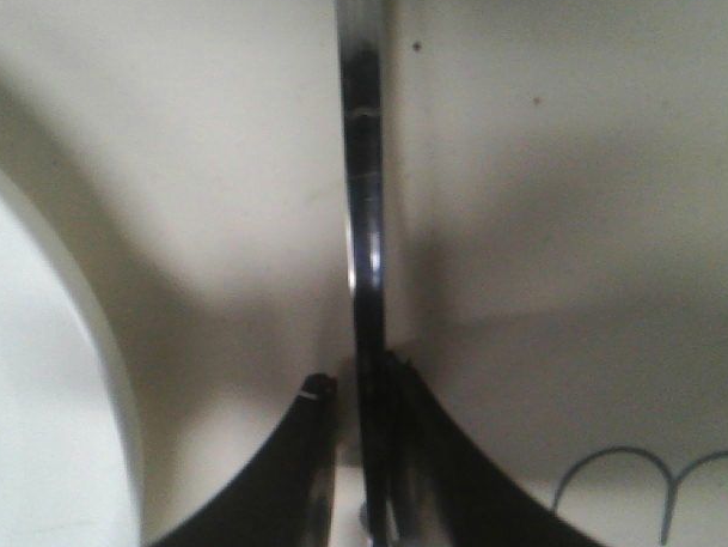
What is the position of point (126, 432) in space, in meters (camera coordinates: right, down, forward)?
(-0.048, 0.032, 0.119)

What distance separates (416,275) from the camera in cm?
12.1

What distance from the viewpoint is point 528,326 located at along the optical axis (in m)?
0.123

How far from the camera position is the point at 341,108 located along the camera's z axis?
0.371 feet

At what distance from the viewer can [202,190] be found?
0.119 m

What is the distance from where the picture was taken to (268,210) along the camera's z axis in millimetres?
119

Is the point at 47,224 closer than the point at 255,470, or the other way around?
the point at 255,470

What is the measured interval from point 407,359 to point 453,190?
0.037m

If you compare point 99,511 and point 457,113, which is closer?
point 457,113

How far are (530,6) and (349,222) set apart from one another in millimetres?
52

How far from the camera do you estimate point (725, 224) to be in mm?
115

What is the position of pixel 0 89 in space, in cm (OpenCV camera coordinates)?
(-7.2, -3.6, 11.5)

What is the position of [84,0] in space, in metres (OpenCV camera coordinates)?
(-0.053, -0.052, 0.110)

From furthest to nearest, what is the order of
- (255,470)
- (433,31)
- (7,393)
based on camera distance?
(7,393), (433,31), (255,470)

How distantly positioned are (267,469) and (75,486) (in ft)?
0.255

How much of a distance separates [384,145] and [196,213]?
0.041m

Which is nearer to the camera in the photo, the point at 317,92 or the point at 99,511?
the point at 317,92

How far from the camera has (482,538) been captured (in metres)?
0.065

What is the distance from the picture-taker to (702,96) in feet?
0.358

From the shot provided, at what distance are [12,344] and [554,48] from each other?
0.126 metres

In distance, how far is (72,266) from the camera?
11.6 centimetres

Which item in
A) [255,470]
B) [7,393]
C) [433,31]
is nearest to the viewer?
[255,470]
